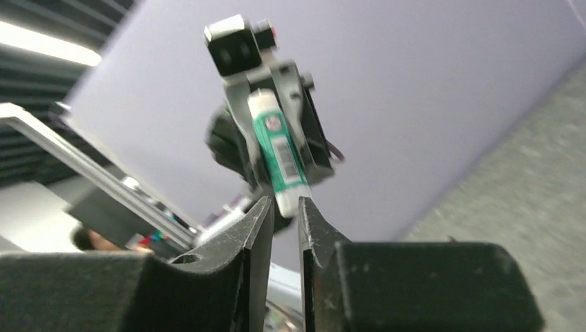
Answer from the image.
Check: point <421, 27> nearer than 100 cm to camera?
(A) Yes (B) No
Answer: (A)
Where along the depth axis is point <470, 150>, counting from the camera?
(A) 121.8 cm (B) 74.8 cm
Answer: (B)
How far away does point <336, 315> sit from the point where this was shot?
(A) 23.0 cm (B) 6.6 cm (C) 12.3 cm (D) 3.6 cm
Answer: (D)
